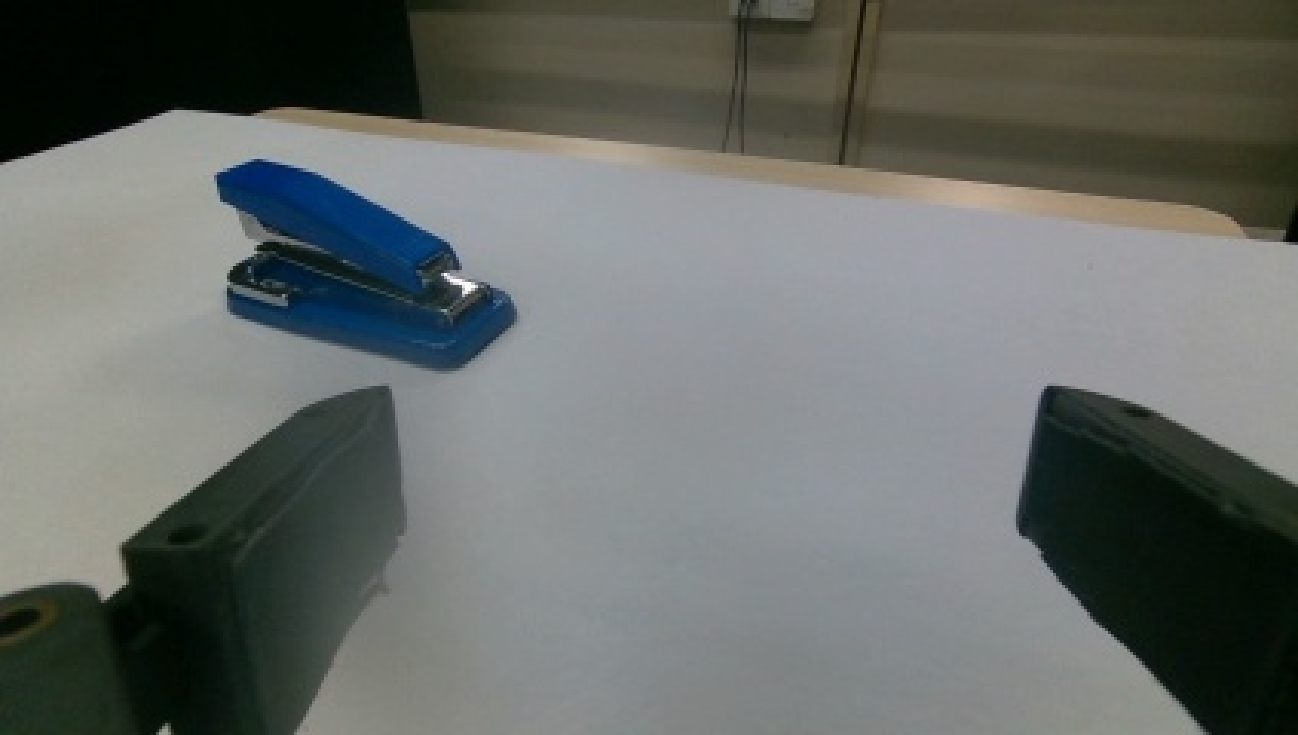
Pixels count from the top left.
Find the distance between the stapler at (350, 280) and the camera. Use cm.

around 27.5cm

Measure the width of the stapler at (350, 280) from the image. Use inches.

around 2.3in

